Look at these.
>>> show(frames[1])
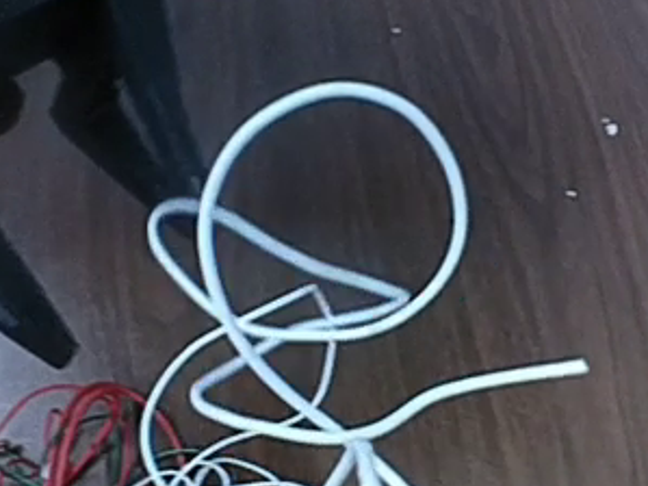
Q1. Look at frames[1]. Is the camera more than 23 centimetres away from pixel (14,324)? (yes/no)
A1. no

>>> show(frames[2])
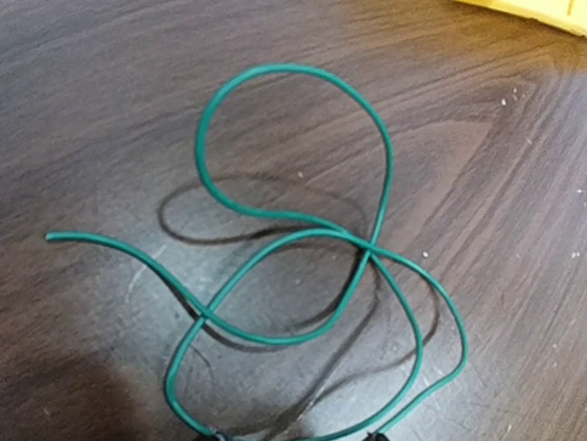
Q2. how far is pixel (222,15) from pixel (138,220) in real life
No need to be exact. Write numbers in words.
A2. nine centimetres

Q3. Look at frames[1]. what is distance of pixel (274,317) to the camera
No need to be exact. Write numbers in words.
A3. thirty-five centimetres

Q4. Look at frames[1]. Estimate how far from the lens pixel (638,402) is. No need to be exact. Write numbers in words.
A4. thirty-four centimetres

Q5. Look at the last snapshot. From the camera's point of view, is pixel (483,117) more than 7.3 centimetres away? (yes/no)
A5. yes

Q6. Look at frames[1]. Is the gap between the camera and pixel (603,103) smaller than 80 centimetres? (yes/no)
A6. yes

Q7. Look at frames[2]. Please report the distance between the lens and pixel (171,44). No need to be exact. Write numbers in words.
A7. thirteen centimetres

